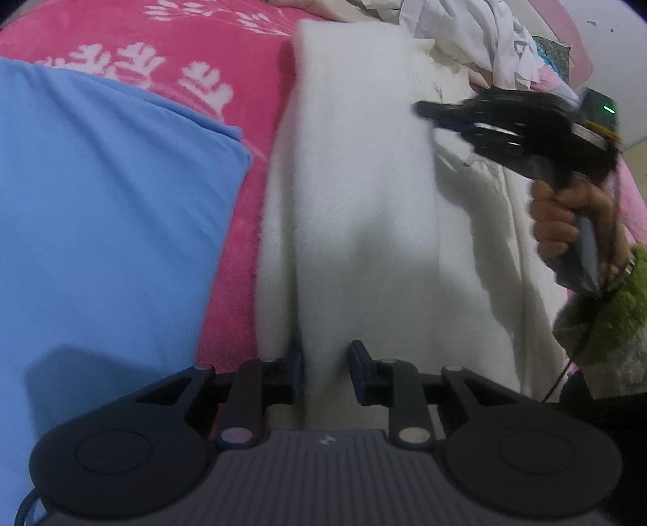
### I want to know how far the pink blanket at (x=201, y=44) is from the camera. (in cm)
17.7 centimetres.

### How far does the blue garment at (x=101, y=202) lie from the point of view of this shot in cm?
11.6 centimetres.

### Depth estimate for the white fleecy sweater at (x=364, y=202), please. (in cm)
18.6 centimetres.

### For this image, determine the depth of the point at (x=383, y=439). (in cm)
5.9 centimetres.

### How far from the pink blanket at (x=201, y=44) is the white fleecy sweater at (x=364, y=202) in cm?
18.5 centimetres.

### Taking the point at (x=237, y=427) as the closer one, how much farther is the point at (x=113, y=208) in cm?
5.7 centimetres.

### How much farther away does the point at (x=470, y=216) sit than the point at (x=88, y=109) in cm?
15.8 centimetres.

